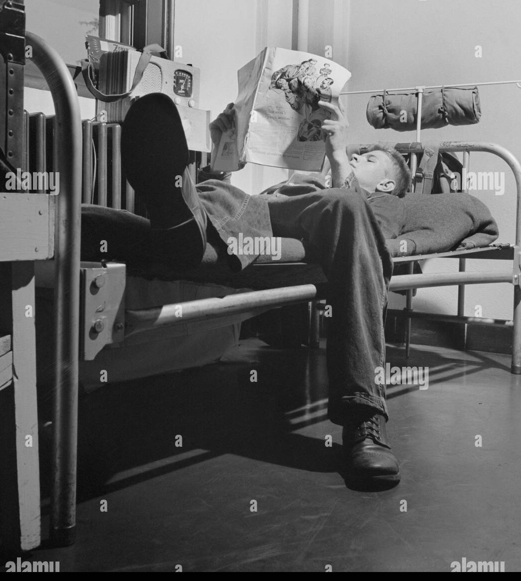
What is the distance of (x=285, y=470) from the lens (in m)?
1.30

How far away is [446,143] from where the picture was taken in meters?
2.41

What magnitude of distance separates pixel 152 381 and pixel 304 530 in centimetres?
108

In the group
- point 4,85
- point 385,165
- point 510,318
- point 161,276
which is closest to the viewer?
point 4,85

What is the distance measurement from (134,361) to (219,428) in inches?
19.6

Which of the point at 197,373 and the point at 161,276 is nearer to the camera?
the point at 161,276

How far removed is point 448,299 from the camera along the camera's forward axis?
2734 millimetres

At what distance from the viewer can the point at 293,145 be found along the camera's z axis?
5.32 feet

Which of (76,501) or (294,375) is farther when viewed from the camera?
(294,375)

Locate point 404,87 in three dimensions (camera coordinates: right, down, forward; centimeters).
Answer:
(60, -84, 276)

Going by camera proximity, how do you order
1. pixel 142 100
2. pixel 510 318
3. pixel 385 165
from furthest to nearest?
pixel 510 318 → pixel 385 165 → pixel 142 100

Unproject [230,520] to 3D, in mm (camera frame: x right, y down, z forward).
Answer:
(-47, 363, 1067)

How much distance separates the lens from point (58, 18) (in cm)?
207

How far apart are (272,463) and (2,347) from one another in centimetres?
64

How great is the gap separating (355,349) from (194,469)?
0.39m

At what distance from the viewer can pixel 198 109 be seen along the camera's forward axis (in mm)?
2306

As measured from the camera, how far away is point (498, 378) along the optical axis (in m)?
2.20

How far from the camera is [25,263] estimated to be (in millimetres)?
911

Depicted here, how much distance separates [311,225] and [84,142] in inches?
38.3

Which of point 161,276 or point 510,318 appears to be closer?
point 161,276

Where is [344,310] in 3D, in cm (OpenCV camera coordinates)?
(16, 4, 131)

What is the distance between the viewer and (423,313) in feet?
7.60

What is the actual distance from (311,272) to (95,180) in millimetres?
951
